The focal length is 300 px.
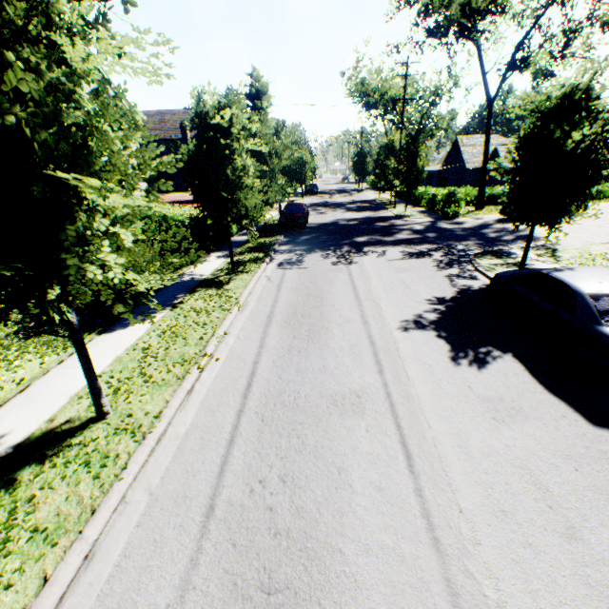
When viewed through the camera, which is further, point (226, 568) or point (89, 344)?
point (89, 344)

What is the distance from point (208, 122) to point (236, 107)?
110 cm

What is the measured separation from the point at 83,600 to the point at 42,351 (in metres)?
6.08

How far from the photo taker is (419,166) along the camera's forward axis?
25.9m

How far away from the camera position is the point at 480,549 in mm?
3393

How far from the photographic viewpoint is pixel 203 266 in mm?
13539

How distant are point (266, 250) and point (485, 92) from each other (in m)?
24.2

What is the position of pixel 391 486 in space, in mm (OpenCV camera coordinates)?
(1168, 2445, 4086)

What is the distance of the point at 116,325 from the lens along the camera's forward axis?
848 centimetres

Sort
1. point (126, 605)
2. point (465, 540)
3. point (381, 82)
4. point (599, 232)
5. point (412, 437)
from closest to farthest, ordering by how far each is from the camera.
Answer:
point (126, 605), point (465, 540), point (412, 437), point (599, 232), point (381, 82)

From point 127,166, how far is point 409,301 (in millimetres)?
8577

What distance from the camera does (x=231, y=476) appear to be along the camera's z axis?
430 cm

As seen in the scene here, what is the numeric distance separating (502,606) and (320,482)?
2.15m

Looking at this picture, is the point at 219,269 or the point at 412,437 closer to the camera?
the point at 412,437

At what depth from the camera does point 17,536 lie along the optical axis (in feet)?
11.7

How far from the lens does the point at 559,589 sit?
10.0ft

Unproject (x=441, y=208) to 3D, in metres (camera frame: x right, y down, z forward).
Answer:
(11.31, -7.92, 25.22)

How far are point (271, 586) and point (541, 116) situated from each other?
43.1 feet

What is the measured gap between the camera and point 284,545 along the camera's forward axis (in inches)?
137

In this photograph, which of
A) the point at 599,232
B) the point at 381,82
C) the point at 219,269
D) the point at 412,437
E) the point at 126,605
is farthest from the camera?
the point at 381,82

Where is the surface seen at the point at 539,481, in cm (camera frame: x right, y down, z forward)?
(316, 238, 410)

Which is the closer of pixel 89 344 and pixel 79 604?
pixel 79 604

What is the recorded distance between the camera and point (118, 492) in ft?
13.2
